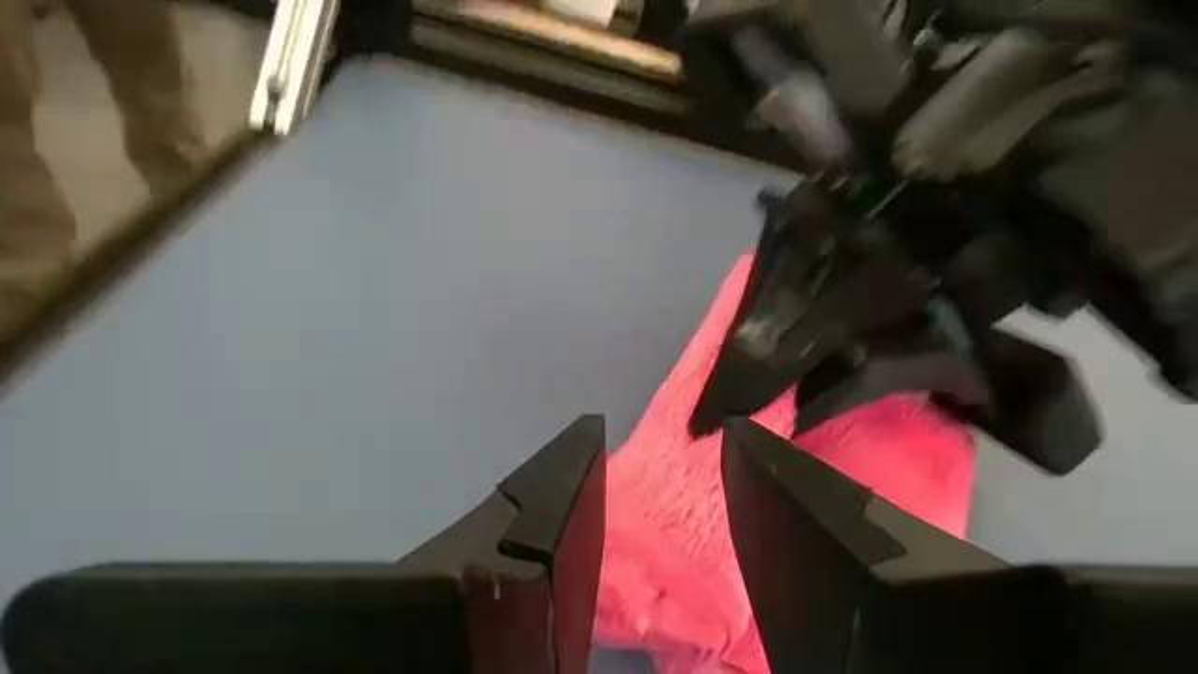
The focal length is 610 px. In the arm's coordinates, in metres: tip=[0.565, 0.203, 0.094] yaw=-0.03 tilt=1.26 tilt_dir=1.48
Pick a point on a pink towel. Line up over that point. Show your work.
Pink towel: at (676, 611)
Where the gripper would land: (581, 639)
Error right in the image ~ 0.023 m
Error up in the image ~ 0.005 m
Image right, in the arm's axes = (cos(yaw), sin(yaw)) = (cos(-0.03), sin(-0.03)) = (1.000, -0.030)
Image up, in the arm's axes = (-sin(yaw), cos(yaw)) = (0.030, 1.000)
Move = error right * image right + error up * image up = 0.023 * (1.000, -0.030) + 0.005 * (0.030, 1.000) = (0.023, 0.004) m
Goal = tip + move = (0.565, 0.203) + (0.023, 0.004) = (0.588, 0.207) m
Length of the move = sqrt(0.023**2 + 0.004**2) = 0.023 m
Lined up already (within 0.02 m)? 0.023 >= 0.02, so no
